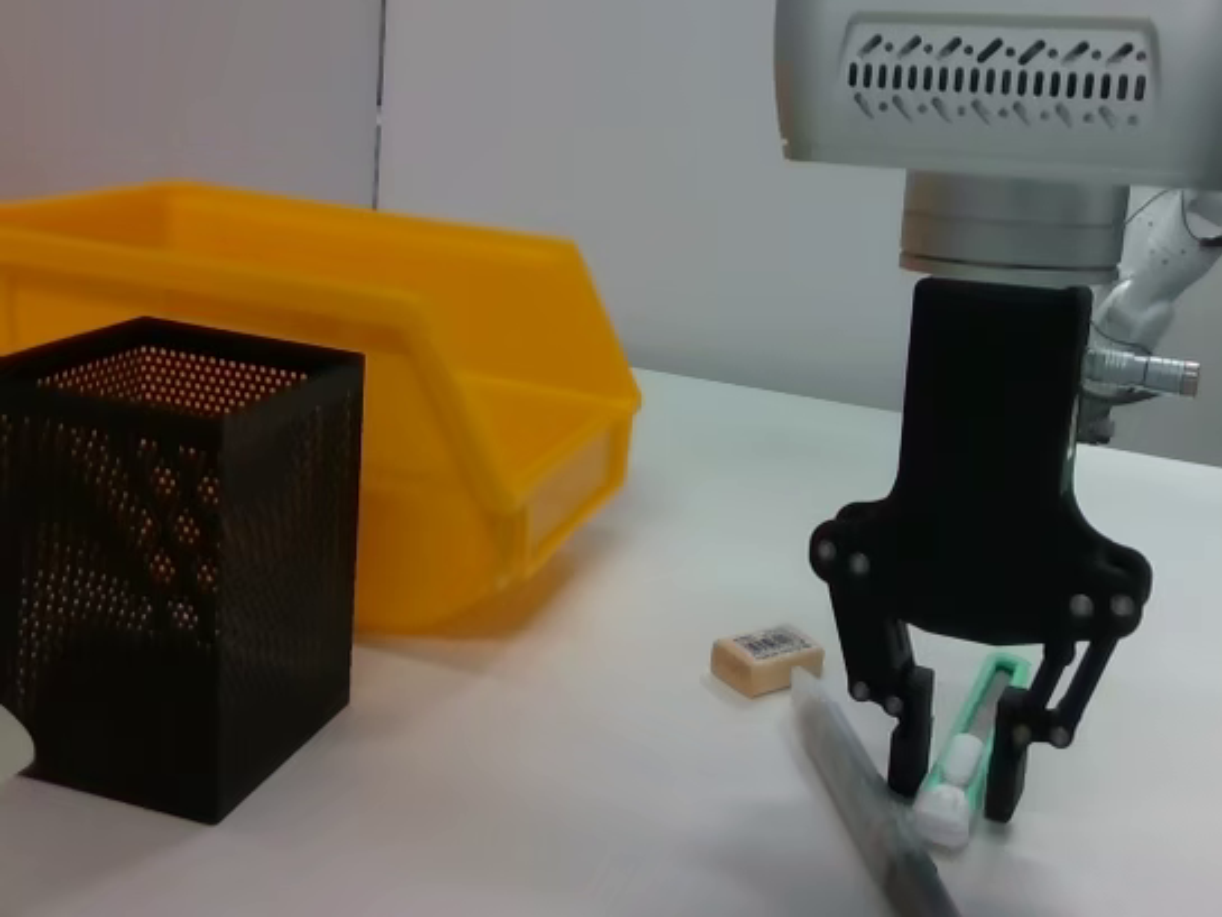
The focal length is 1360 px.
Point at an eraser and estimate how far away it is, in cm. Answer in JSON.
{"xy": [767, 655], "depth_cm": 45.1}
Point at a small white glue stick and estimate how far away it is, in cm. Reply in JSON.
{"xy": [949, 808], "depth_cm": 37.4}
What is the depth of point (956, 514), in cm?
32.7
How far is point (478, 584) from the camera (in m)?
0.44
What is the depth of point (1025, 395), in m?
0.32
